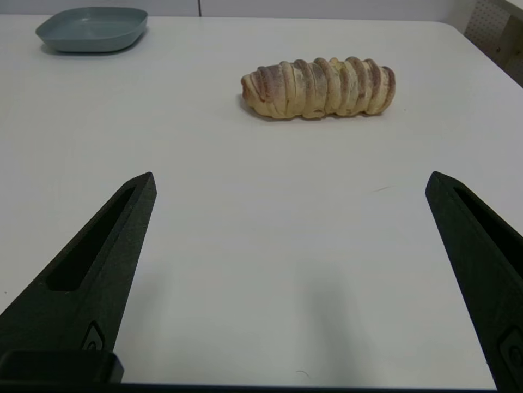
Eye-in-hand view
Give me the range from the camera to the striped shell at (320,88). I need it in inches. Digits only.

12.8

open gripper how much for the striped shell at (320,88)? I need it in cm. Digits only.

5.7

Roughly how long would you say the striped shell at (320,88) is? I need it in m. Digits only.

0.145

